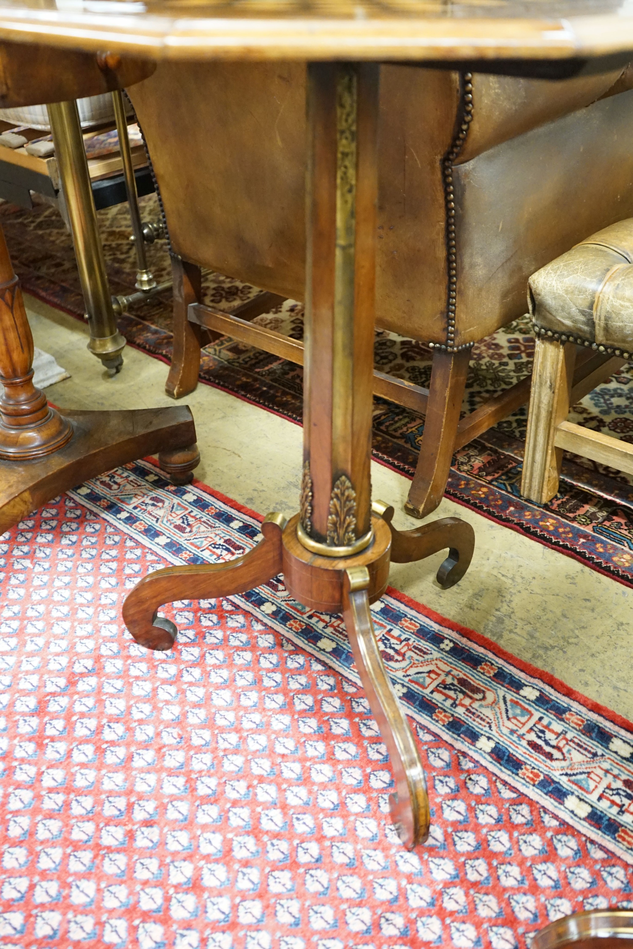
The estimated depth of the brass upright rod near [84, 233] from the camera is 2.22 m.
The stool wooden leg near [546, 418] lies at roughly 1.89 m from the camera.
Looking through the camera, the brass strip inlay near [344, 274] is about 1.36 m away.
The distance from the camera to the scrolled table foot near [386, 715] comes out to 1.44 m.
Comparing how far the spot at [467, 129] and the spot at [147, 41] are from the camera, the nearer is the spot at [147, 41].
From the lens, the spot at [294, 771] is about 1.52 m away.
